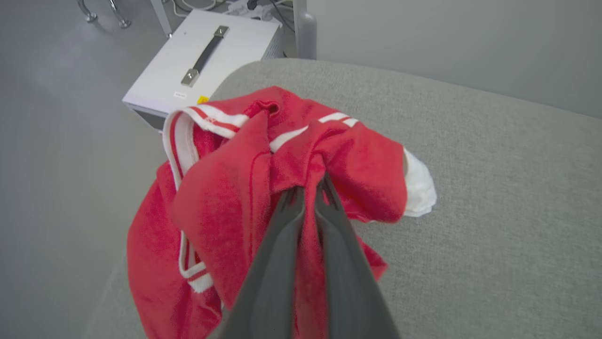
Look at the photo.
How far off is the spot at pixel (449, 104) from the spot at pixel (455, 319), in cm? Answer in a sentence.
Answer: A string stretched from the spot at pixel (455, 319) to the spot at pixel (449, 104) would measure 19.9cm.
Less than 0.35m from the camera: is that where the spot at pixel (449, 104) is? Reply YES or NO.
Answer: YES
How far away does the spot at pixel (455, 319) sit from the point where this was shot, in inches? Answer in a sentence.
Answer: The camera sees the spot at pixel (455, 319) at a depth of 6.1in.
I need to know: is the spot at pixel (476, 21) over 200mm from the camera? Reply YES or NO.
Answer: YES
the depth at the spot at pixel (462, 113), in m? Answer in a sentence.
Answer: Relative to the camera, the spot at pixel (462, 113) sits at a depth of 0.232m.
